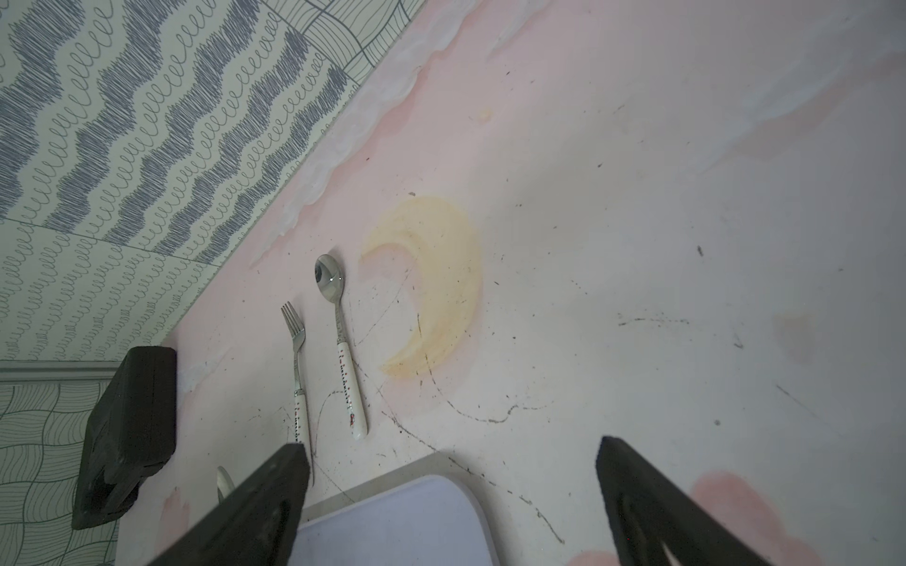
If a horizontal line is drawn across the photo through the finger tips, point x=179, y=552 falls below it.
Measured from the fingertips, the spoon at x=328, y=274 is 272 mm away.
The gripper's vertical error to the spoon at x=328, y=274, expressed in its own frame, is 57 mm down.
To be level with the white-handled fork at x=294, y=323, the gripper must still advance 247 mm.
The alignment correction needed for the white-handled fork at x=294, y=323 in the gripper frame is 184 mm to the left and 124 mm down.
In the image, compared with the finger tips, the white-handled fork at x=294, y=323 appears higher.
